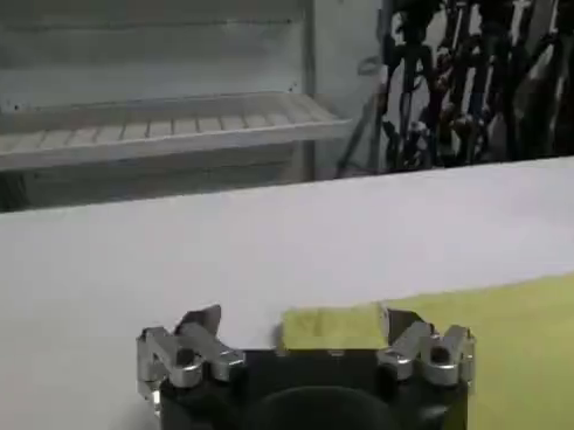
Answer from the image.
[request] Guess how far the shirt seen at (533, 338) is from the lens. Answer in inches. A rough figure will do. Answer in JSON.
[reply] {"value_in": 10}
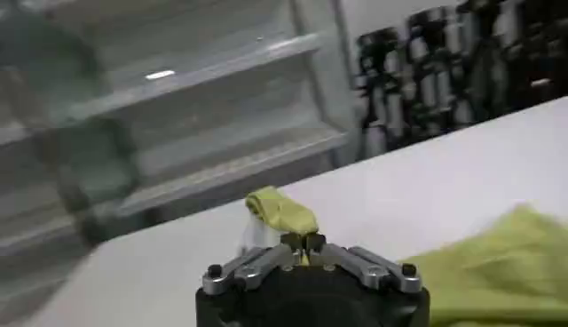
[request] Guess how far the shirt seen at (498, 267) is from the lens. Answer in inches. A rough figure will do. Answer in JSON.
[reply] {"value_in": 11}
